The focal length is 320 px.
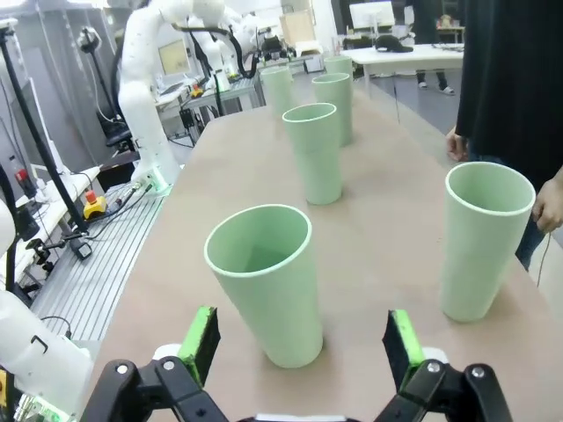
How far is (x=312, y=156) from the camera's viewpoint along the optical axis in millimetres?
487

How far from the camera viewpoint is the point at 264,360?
0.33 m

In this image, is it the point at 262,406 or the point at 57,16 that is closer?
the point at 262,406

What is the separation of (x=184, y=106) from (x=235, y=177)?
2138 millimetres

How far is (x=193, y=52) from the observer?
3.25 metres

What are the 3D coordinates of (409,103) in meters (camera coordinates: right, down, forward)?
(1.663, -1.535, 3.628)

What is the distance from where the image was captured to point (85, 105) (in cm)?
402.2

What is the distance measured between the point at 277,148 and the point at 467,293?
62.7 centimetres

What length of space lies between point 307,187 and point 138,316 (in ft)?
1.15

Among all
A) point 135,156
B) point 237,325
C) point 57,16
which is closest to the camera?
point 237,325

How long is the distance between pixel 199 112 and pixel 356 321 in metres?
2.88

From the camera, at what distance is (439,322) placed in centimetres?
31.3

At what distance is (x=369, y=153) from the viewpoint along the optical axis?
0.67 m

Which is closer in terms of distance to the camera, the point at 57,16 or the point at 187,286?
the point at 187,286

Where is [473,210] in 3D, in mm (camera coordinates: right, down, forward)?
(152, -9, 215)

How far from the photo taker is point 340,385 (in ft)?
0.94

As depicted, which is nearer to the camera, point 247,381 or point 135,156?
point 247,381

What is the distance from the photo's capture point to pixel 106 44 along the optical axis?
4.28 m

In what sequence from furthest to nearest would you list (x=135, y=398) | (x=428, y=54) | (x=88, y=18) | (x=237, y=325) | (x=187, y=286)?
(x=88, y=18) → (x=428, y=54) → (x=187, y=286) → (x=237, y=325) → (x=135, y=398)

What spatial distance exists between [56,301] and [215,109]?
2.66 m

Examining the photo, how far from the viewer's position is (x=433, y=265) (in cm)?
38.2

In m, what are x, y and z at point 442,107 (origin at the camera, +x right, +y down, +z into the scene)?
(1.982, -1.406, 3.334)

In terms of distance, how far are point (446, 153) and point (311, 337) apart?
2663mm
